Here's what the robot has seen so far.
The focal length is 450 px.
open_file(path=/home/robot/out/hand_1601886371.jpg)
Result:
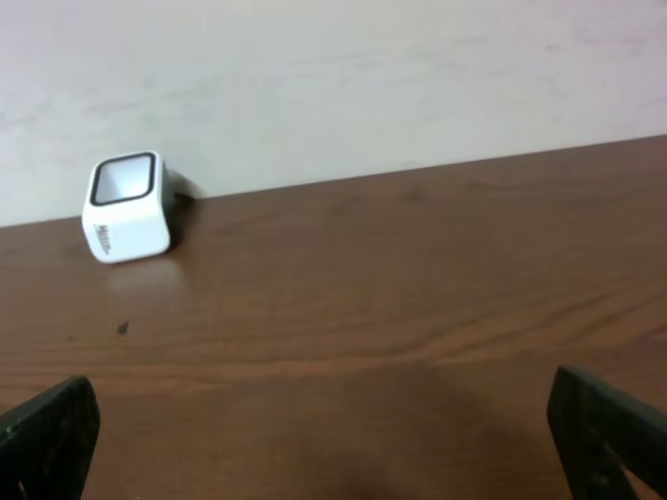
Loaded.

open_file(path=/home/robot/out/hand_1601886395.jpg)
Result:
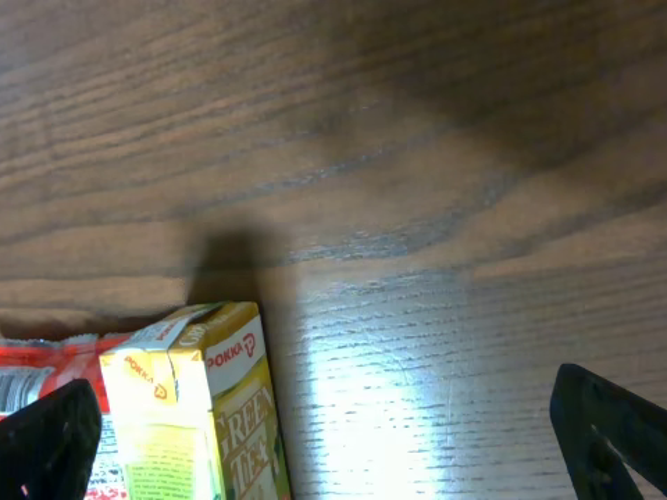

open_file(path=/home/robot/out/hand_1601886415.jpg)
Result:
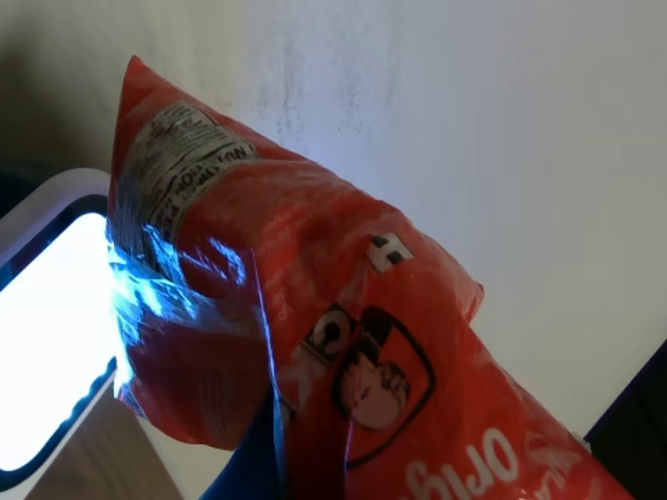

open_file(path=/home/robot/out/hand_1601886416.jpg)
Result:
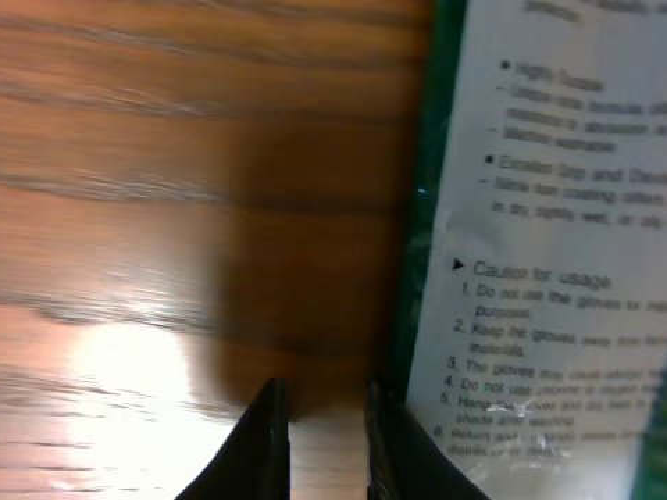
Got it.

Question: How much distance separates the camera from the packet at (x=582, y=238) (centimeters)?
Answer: 8.1 centimetres

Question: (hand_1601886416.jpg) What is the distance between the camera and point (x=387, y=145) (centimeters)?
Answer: 8.9 centimetres

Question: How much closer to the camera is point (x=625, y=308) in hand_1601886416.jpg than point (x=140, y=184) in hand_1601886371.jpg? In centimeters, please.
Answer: 41.8 centimetres

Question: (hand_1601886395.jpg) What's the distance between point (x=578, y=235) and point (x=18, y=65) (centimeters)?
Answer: 24.6 centimetres

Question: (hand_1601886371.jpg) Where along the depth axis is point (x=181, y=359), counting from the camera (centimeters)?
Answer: 35.6 centimetres

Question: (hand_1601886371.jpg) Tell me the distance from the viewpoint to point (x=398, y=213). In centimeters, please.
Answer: 51.4 centimetres

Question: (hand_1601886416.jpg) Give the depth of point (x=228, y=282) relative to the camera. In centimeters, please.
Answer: 9.2 centimetres

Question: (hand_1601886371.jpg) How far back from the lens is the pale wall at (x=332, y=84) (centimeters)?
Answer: 55.3 centimetres

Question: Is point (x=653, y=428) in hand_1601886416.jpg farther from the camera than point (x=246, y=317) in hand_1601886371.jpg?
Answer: no

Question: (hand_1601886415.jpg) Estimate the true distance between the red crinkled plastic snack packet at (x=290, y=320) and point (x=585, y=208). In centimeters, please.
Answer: 18.5 centimetres

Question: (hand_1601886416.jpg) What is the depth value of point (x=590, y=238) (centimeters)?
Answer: 8.2 centimetres

